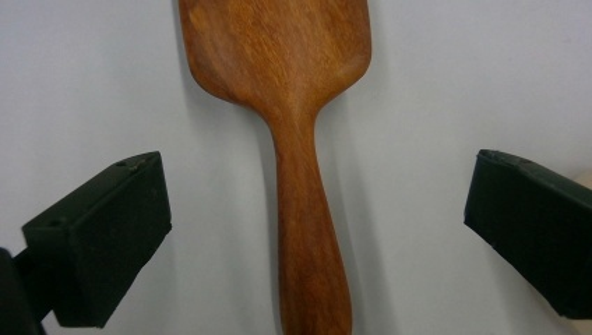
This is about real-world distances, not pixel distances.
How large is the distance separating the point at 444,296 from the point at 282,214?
91 mm

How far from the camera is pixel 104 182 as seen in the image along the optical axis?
0.070 meters

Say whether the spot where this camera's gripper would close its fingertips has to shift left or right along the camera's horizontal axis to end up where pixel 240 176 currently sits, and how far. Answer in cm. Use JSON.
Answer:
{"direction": "left", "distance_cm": 3.6}

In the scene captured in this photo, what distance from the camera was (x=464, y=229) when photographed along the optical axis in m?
0.154

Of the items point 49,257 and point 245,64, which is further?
point 245,64

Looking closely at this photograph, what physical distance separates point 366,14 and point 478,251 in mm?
128

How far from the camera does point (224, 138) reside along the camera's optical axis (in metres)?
0.153

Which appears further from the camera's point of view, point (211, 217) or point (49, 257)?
point (211, 217)

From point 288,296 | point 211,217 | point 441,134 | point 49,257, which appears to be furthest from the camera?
point 441,134

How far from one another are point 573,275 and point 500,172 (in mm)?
27

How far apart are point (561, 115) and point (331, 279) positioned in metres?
0.166

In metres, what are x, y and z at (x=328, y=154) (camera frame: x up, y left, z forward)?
(0.007, -0.017, 0.156)

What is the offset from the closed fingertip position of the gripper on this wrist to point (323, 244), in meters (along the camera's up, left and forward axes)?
(-0.025, -0.003, 0.013)

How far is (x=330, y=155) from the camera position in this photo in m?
0.156

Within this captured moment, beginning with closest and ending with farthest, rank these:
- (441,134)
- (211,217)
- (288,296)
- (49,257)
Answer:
1. (49,257)
2. (288,296)
3. (211,217)
4. (441,134)

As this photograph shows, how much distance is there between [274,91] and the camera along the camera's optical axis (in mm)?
126

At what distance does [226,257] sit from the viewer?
14.1 cm

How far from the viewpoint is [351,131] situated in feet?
0.526

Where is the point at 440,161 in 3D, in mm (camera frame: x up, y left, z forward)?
(3, -77, 161)

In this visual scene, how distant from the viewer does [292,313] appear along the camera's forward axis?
122 millimetres

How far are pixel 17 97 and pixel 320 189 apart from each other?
15.5 centimetres

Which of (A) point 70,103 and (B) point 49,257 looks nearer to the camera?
(B) point 49,257

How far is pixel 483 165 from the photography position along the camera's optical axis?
8.4 centimetres

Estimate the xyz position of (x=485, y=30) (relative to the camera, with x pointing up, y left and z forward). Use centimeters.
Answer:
(8.3, -11.5, 18.3)

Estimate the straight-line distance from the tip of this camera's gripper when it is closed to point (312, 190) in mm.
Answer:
15

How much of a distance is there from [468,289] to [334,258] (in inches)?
2.96

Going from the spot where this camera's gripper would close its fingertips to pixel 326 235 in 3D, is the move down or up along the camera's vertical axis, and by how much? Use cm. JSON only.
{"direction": "down", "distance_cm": 2.2}
